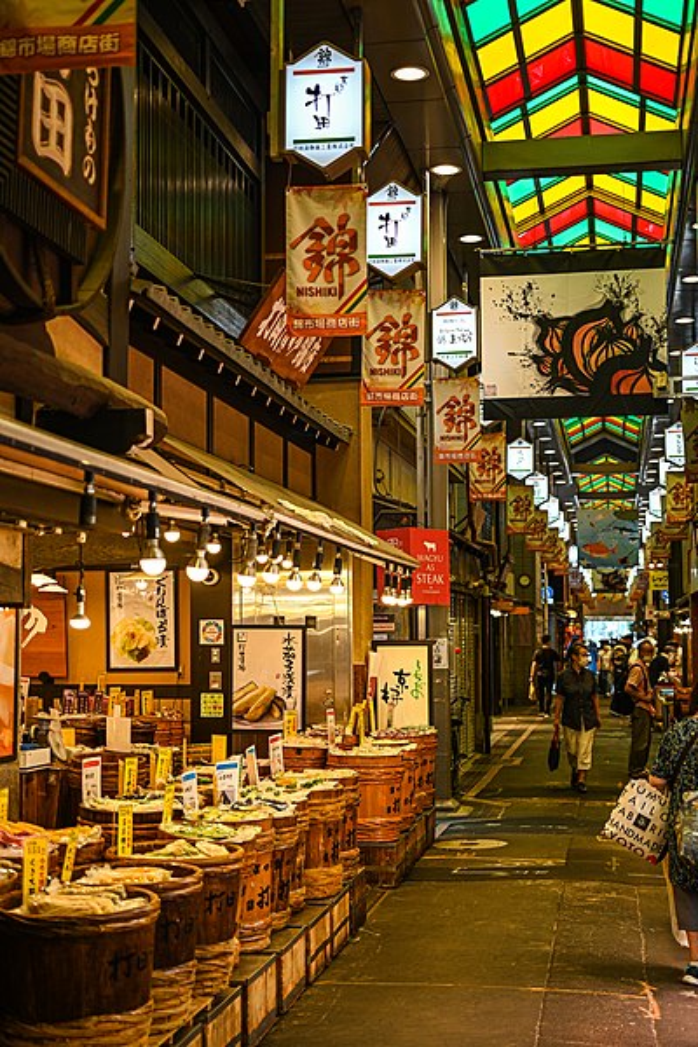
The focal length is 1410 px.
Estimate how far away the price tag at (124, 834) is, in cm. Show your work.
Edges: (125, 804), (125, 857)
Physical size: about 28.1 cm
Size in pixels = 857 - 804 = 53 px
Depth = focal length * physical size / size in pixels = 1410 * 28.1 / 53 = 747.6 cm
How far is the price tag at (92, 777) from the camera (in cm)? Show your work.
Edges: (91, 756), (91, 804)
Physical size: about 28.8 cm
Size in pixels = 804 - 756 = 48 px
Depth = focal length * physical size / size in pixels = 1410 * 28.8 / 48 = 846.0 cm
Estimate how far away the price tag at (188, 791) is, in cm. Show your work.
Edges: (189, 770), (191, 813)
Physical size: about 25.4 cm
Size in pixels = sqrt((191 - 189)^2 + (813 - 770)^2) = 43 px
Depth = focal length * physical size / size in pixels = 1410 * 25.4 / 43 = 832.9 cm
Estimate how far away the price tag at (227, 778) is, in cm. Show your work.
Edges: (229, 758), (229, 804)
Physical size: about 29.7 cm
Size in pixels = 804 - 758 = 46 px
Depth = focal length * physical size / size in pixels = 1410 * 29.7 / 46 = 910.4 cm
